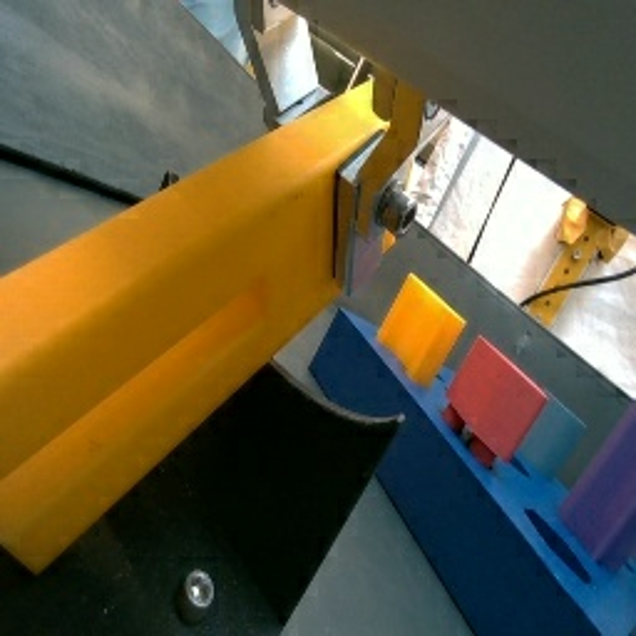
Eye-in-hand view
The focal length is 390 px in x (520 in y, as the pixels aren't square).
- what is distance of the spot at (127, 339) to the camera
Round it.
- 8 cm
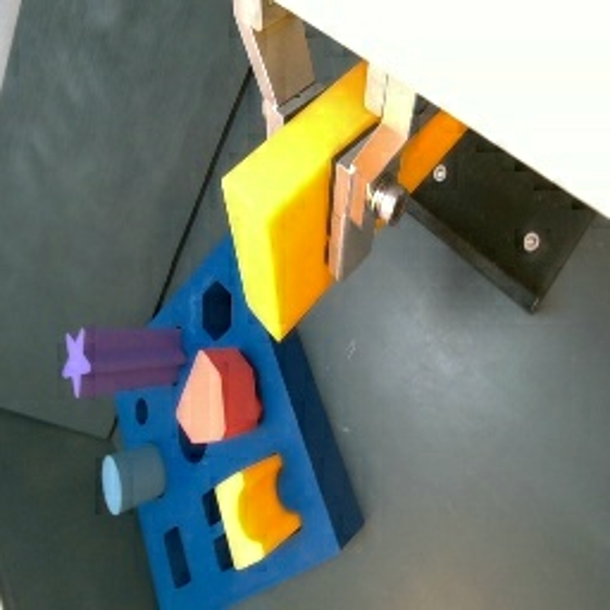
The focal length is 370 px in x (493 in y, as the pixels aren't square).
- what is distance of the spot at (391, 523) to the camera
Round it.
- 32 cm
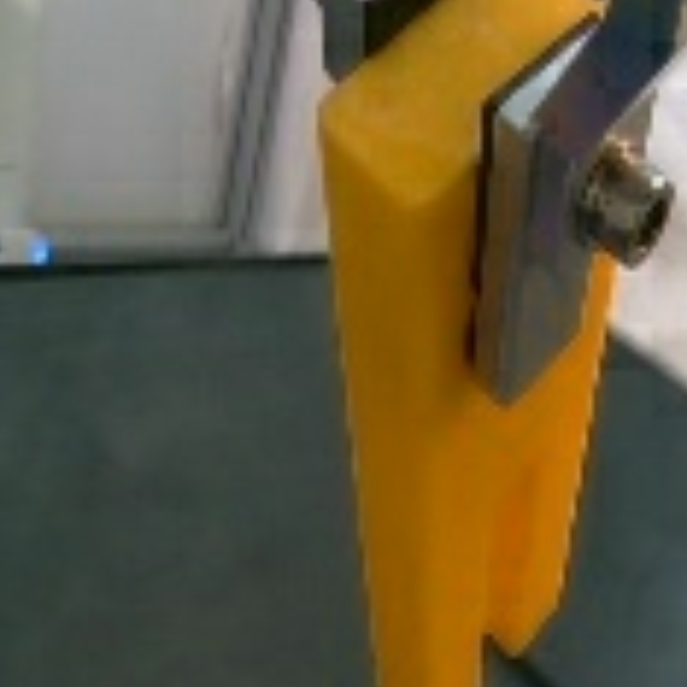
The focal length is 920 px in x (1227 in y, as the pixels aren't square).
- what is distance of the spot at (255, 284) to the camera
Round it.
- 56 cm
